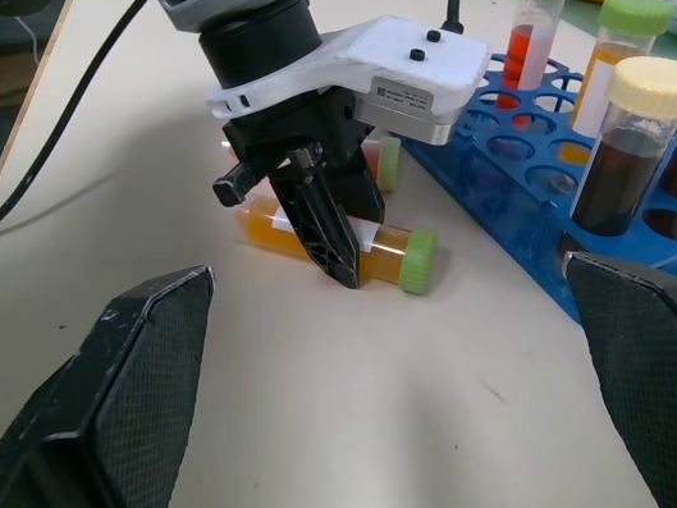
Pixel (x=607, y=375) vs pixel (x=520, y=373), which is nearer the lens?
pixel (x=607, y=375)
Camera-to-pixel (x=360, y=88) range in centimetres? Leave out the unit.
18.4
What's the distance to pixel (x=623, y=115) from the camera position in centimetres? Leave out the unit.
18.8
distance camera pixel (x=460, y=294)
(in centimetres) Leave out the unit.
24.7
